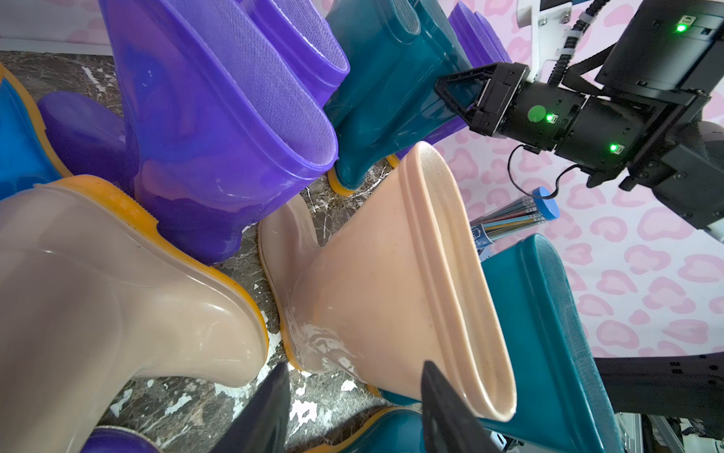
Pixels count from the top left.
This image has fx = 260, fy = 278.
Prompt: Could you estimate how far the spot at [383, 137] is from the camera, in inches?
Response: 17 in

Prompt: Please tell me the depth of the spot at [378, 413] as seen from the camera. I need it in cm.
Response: 37 cm

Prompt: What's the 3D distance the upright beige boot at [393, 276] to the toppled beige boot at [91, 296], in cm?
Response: 19 cm

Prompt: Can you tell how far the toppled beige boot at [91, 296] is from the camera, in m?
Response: 0.16 m

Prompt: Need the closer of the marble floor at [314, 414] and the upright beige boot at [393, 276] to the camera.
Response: the upright beige boot

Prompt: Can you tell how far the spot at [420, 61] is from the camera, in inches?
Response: 14 in

